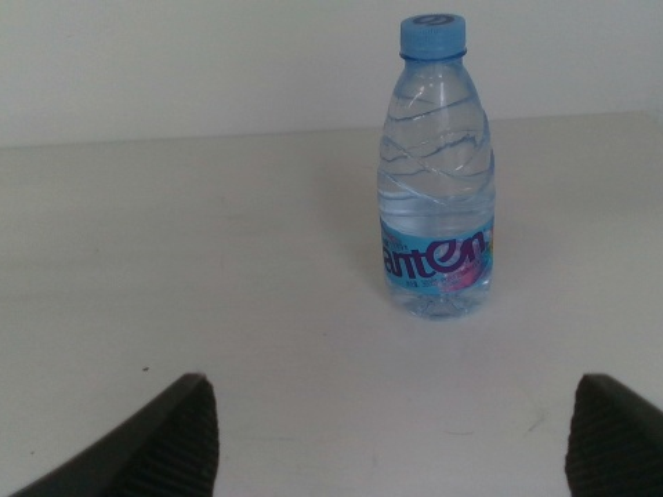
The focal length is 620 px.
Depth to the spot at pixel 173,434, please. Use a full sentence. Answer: The camera sees the spot at pixel 173,434 at a depth of 9.6 cm.
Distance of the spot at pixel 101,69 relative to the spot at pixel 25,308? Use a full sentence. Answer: The Euclidean distance from the spot at pixel 25,308 to the spot at pixel 101,69 measures 29.7 cm.
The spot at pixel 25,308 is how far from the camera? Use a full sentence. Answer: From the viewpoint of this photo, the spot at pixel 25,308 is 42.5 cm away.
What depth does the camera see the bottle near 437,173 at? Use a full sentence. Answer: The camera sees the bottle near 437,173 at a depth of 31.2 cm.
